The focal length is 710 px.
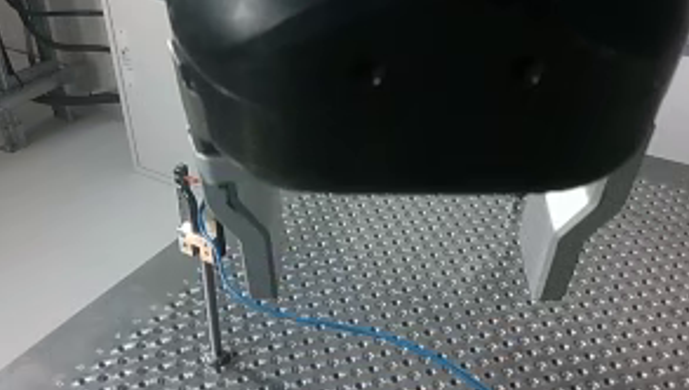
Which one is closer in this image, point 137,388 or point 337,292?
point 137,388

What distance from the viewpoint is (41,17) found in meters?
2.229

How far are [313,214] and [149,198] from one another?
1417 mm

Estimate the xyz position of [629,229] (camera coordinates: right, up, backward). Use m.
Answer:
(0.285, -0.034, -0.716)

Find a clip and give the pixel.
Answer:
(191, 243)

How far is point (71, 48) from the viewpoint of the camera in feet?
7.510

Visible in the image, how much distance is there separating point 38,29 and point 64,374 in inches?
77.12

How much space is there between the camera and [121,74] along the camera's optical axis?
6.454 feet

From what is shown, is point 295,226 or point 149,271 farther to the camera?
point 295,226

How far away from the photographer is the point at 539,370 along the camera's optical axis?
1.797 ft

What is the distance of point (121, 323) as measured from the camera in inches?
23.06

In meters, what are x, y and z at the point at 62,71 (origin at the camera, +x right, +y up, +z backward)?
(-0.901, 0.392, -2.328)

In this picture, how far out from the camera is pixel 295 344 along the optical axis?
56.9cm

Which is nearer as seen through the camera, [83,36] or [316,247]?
[316,247]

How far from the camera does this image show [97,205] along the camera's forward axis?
200.8 cm

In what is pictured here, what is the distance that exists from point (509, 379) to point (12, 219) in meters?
1.741

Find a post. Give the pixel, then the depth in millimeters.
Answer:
(210, 294), 515 millimeters

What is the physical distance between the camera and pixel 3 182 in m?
2.106

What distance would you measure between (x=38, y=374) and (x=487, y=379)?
0.340 metres
